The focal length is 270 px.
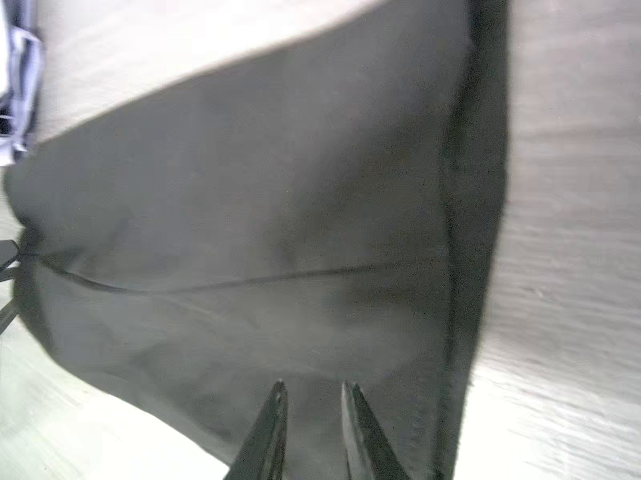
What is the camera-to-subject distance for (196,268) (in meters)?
0.173

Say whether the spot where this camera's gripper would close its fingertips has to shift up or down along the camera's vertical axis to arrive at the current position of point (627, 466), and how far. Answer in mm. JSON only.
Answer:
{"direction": "down", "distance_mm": 25}

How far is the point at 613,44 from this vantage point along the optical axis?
3.95 inches

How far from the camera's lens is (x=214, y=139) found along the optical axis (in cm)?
17.5

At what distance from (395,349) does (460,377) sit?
30 millimetres

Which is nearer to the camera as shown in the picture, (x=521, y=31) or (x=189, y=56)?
(x=521, y=31)

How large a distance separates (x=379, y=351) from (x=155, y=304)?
165mm

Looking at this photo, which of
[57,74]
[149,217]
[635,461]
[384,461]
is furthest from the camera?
[57,74]

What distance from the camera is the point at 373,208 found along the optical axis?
0.431 feet

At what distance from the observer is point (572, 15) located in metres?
0.106

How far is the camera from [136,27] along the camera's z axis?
246 millimetres

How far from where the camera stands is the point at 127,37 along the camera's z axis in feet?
0.829

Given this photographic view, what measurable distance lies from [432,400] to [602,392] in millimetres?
62

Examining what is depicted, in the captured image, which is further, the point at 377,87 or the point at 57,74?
the point at 57,74

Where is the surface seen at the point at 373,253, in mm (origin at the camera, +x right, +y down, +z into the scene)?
(26, 7, 134)

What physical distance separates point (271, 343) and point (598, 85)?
18.1 centimetres

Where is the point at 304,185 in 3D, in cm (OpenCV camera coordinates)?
(-0.8, -2.7, 14.0)

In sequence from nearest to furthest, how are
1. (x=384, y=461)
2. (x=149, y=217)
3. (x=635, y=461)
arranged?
(x=384, y=461)
(x=635, y=461)
(x=149, y=217)

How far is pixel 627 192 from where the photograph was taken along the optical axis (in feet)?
0.321

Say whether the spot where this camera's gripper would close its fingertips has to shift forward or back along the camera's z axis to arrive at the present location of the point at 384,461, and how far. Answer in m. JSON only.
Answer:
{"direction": "back", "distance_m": 0.034}

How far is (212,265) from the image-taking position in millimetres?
167

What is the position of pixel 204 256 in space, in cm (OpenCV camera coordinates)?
(-7.3, 1.0, 16.9)

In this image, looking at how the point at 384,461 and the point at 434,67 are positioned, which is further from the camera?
the point at 434,67

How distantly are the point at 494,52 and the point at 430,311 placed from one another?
110mm

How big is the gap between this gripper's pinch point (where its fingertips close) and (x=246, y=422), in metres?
0.104

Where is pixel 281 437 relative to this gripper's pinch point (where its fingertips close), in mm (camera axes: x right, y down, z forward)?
(-12, 3, -16)

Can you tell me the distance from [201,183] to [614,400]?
218 millimetres
